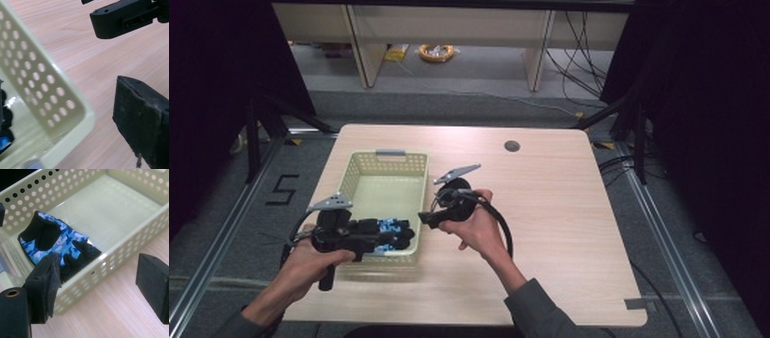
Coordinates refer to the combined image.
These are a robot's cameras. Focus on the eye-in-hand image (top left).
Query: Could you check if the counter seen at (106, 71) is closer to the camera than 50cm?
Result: Yes
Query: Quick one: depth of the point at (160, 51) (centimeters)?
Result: Depth: 45.1cm.
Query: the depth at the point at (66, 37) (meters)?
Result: Somewhere near 0.339m.
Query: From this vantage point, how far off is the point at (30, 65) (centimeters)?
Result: Roughly 20.4cm from the viewpoint.
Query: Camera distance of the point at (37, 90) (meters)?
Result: About 0.210m.
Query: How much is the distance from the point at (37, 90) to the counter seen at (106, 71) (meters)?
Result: About 0.157m.
